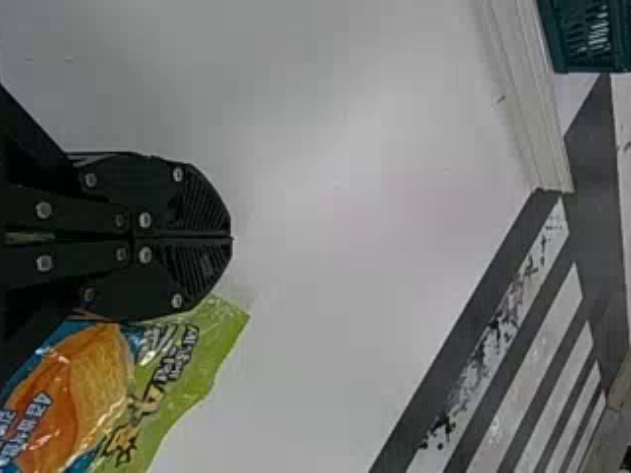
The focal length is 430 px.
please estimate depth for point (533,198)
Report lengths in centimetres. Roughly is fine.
The depth is 218 centimetres.
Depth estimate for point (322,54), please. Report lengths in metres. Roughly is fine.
Looks like 0.25 metres.
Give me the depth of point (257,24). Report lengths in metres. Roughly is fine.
I'd say 0.23 metres.
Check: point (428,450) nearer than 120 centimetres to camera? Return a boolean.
False
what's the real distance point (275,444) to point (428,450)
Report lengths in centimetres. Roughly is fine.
About 214 centimetres apart.
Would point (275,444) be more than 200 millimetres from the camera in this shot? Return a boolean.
True
